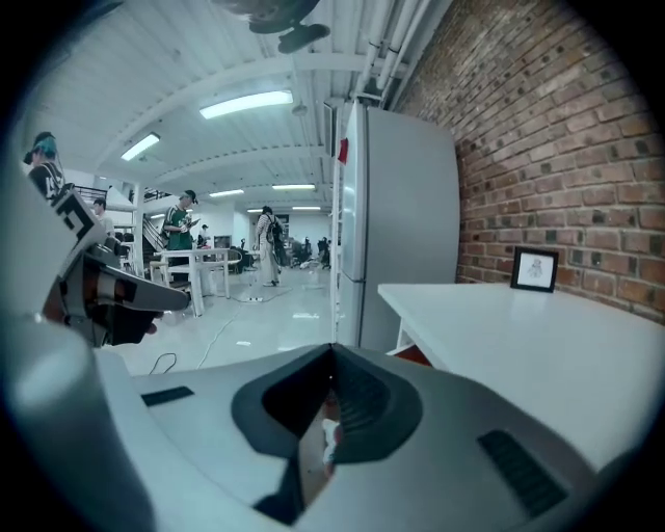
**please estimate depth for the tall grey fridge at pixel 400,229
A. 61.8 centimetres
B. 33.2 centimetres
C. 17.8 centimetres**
A

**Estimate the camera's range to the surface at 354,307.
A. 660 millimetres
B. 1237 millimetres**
A

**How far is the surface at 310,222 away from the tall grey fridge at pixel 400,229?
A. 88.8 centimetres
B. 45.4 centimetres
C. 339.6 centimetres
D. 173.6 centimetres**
C

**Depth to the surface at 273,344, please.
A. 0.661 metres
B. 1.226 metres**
B

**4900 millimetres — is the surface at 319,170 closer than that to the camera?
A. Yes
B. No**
A

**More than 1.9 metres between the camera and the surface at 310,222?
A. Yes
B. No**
A

